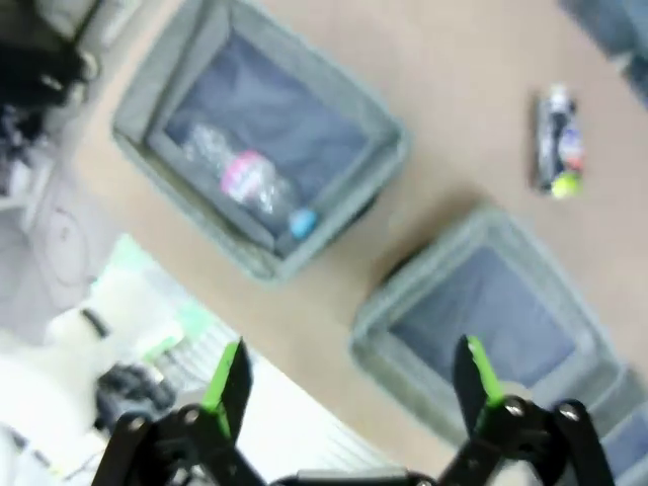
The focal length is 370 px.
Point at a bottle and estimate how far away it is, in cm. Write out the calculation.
Location: (248, 177)
Opposite edges: (235, 200), (267, 159)
Size in pixels = sqrt((267 - 235)**2 + (200 - 159)**2) = 52 px
True size ~ 5.5 cm
Depth = focal length * true size / size in pixels = 370 * 5.5 / 52 = 39.1 cm
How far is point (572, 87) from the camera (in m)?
0.328
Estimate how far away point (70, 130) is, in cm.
150.0
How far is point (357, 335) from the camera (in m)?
0.367
